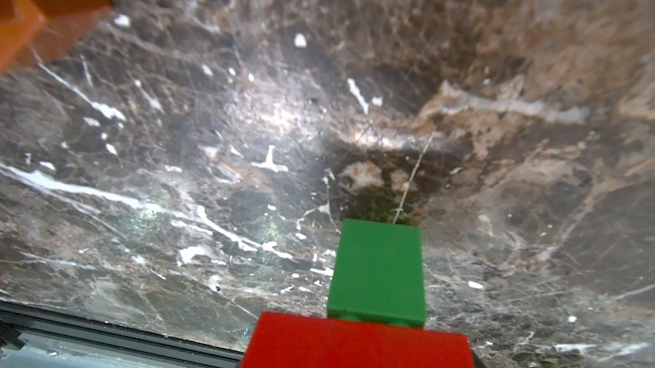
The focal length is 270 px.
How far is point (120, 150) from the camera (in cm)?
10.7
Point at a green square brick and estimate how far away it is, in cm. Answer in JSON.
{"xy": [377, 286], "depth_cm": 9.1}
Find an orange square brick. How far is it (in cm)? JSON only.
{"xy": [43, 15], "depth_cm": 6.1}
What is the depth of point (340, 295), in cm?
8.9
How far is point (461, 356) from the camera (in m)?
0.077
